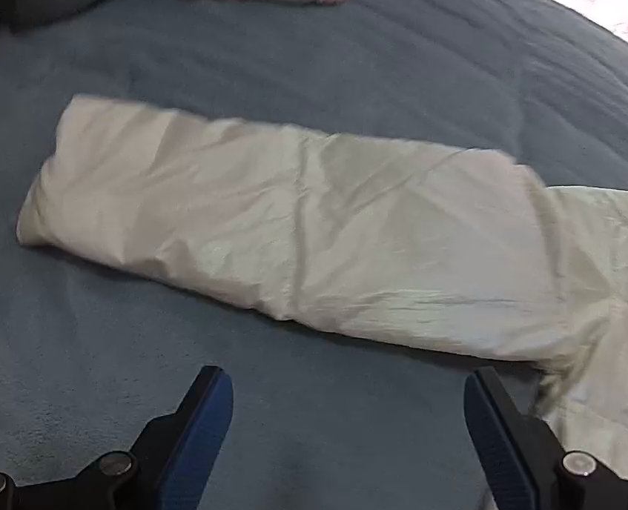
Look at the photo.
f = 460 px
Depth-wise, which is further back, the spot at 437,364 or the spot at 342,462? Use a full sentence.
Of the spot at 437,364 and the spot at 342,462, the camera is farther from the spot at 437,364.

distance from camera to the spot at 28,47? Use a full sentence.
Along the camera's viewing axis, the spot at 28,47 is 0.453 m out.

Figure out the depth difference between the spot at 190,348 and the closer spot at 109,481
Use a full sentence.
Relative to the spot at 109,481, the spot at 190,348 is further back by 0.208 m.

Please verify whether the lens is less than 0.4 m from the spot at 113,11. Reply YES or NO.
NO

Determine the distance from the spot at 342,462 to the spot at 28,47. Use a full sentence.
The spot at 28,47 lies at a distance from the spot at 342,462 of about 0.576 m.

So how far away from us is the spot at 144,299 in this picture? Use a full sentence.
The z-distance from the camera to the spot at 144,299 is 0.289 m.

